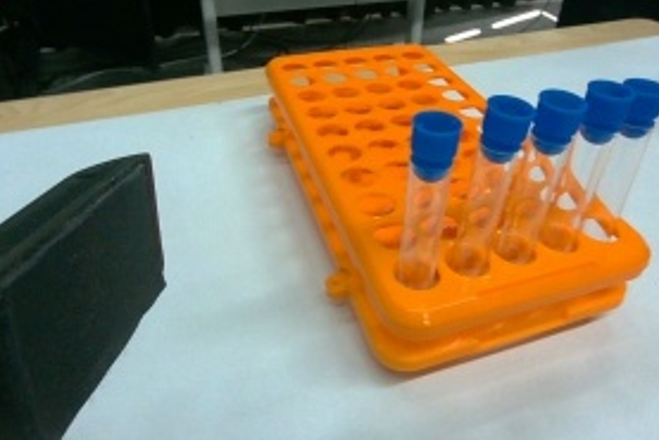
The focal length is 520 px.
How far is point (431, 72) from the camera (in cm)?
36.5
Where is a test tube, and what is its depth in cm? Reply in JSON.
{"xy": [436, 124], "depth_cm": 16.5}
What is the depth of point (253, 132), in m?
0.38
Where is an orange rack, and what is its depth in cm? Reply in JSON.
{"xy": [350, 93], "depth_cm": 33.9}
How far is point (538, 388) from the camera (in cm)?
21.7
